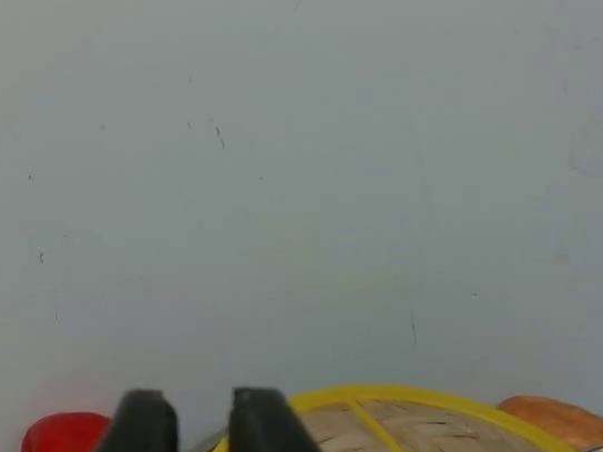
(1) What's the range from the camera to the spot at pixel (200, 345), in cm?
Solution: Looks like 59.7cm.
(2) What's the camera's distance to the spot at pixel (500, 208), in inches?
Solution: The spot at pixel (500, 208) sits about 24.6in away.
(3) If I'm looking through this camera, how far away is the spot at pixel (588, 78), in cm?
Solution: Roughly 60.3cm from the viewpoint.
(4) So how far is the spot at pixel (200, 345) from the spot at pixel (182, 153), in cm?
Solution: Close to 12.6cm.
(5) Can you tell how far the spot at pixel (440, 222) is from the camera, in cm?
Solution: 61.5cm, roughly.
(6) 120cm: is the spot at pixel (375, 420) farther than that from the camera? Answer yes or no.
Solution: no
